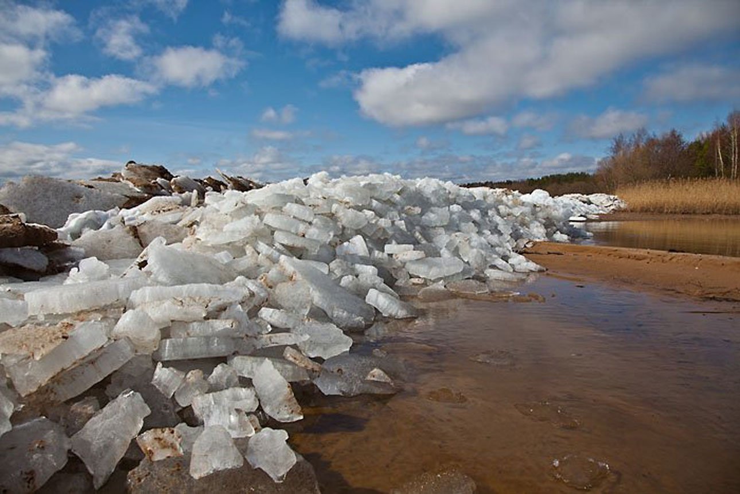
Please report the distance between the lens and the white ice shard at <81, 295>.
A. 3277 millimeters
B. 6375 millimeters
A
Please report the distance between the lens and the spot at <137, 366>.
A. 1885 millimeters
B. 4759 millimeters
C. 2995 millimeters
C
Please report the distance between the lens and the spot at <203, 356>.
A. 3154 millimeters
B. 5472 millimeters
A
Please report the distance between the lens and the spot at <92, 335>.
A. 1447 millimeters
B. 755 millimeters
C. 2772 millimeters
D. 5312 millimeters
C
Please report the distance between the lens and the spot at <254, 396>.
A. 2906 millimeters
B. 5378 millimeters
A
